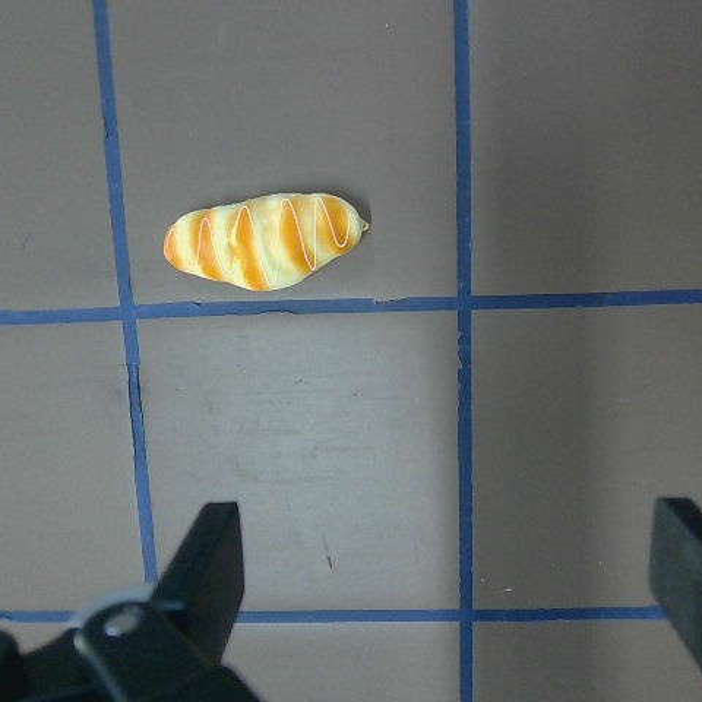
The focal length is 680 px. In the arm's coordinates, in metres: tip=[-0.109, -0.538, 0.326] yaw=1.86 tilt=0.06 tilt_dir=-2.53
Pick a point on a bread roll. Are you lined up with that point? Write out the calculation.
Bread roll: pixel (263, 242)
Where the gripper would land: (435, 335)
Error right in the picture ≈ -0.109 m
Error up in the picture ≈ 0.067 m
Picture right, in the arm's axes = (cos(yaw), sin(yaw)) = (cos(1.86), sin(1.86)) = (-0.285, 0.958)
Picture up, in the arm's axes = (-sin(yaw), cos(yaw)) = (-0.958, -0.285)
Move = error right × picture right + error up × picture up = -0.109 × (-0.285, 0.958) + 0.067 × (-0.958, -0.285) = (-0.033, -0.124) m
Goal = tip + move = (-0.109, -0.538) + (-0.033, -0.124) = (-0.142, -0.662) m
Length of the move = √((-0.033)² + (-0.124)²) = 0.128 m
Lined up (within 0.02 m)? 0.128 ≥ 0.02, so no
